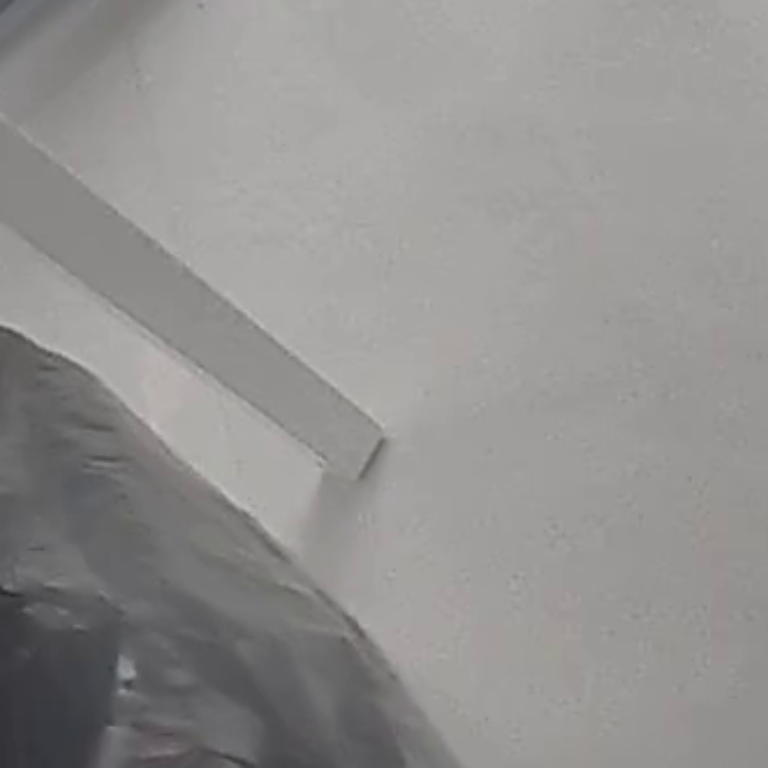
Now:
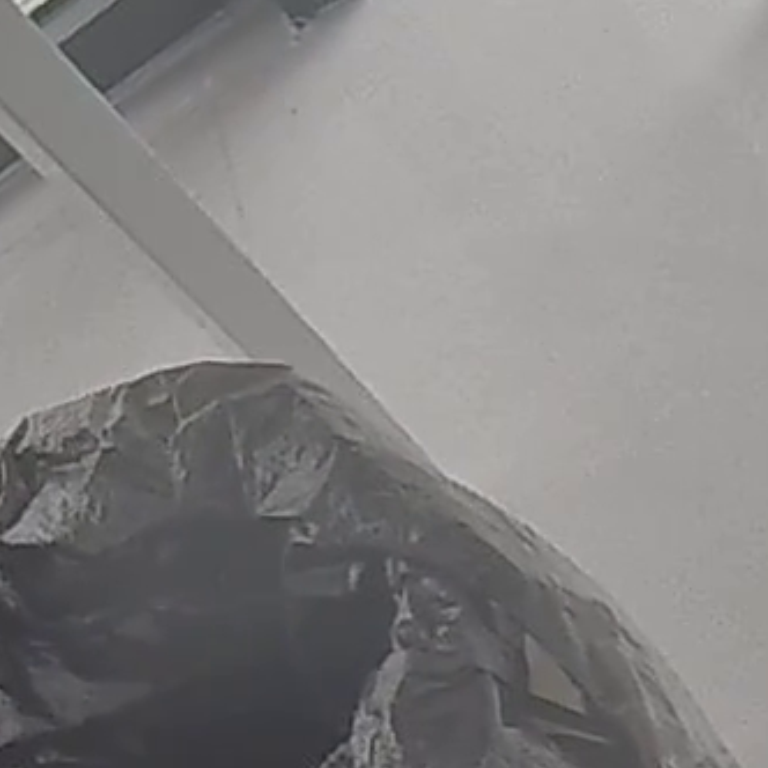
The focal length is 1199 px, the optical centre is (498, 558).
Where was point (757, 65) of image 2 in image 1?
out of view
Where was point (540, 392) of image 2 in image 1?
[464, 302]
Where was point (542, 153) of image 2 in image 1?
[462, 34]
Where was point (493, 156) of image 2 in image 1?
[411, 40]
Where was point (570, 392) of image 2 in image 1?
[496, 301]
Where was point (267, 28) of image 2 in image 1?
out of view
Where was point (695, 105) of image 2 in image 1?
out of view
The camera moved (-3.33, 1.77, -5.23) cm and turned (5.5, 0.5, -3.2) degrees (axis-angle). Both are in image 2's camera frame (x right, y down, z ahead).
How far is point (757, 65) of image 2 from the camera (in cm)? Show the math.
In image 1: out of view, so can't triangulate
Depth ≈ 58.2 cm
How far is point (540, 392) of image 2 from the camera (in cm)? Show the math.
In image 1: (464, 302)
Lens distortion: small
With the camera's turn undone = (464, 302) rotated by (-5.5, -0.5, 3.2) degrees = (465, 418)
Shift in x = 465 − 540 = -75 px
Pixels from centre = 465 − 498 = -33 px
Depth = (focal length × move right − pixels from centre × move ahead) / shift = (1199 × (-3.33) − (-33) × (-5.23)) / (-75) = (-3992.67 − 172.59) / (-75) = -4165.26 / (-75) = 55.5 cm
